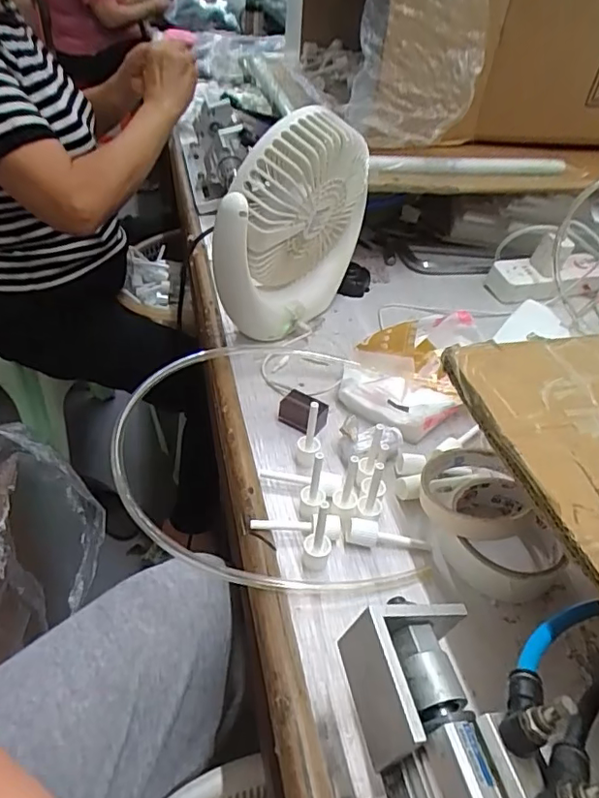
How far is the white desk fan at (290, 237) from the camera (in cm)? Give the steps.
Edge pixels: (332, 111), (242, 335)
Physical span ≈ 23.9 cm
Apparent span = sqrt((332 - 242)^2 + (335 - 111)^2) = 241 px
Focal length ≈ 540 px
Distance from the camera = focal length * physical span / apparent span = 540 * 23.9 / 241 = 53.6 cm
